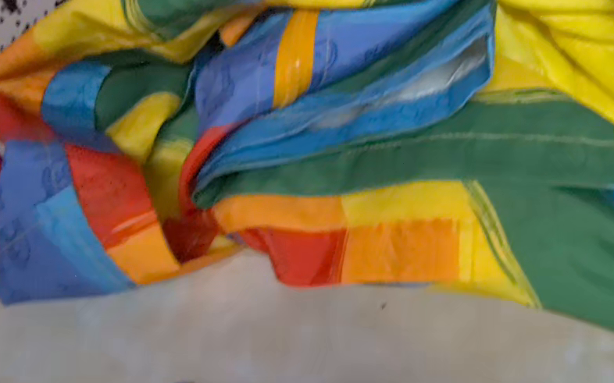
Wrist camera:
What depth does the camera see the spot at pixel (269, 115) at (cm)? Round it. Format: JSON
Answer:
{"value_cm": 27}
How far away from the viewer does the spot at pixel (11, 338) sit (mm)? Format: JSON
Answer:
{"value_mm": 293}
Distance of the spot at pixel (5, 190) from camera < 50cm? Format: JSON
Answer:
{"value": true}
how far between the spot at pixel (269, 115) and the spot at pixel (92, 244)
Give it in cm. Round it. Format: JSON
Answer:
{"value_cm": 9}
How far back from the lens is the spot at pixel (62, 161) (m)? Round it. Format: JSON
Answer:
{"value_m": 0.27}
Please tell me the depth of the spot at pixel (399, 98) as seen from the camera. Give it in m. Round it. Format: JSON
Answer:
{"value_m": 0.24}
